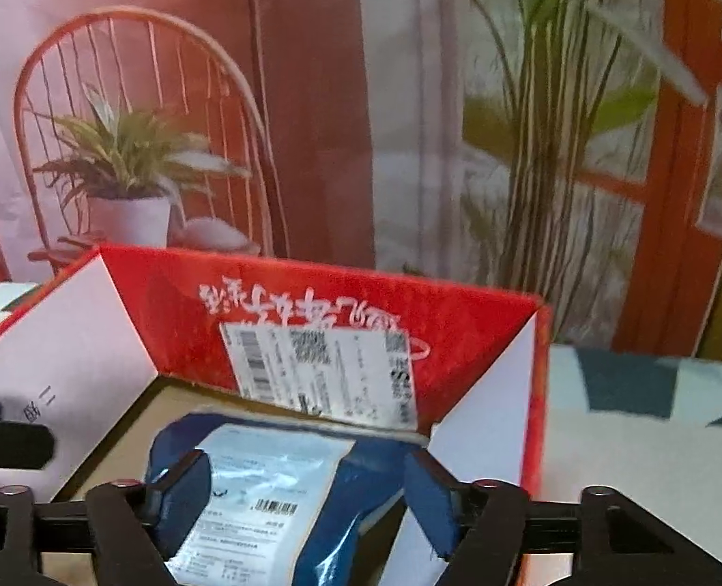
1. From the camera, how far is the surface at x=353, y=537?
22.5cm
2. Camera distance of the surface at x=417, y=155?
49.4cm
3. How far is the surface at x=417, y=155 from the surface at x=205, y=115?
23.4cm
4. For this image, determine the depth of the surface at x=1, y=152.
61.1cm
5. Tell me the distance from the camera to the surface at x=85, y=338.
31.8cm
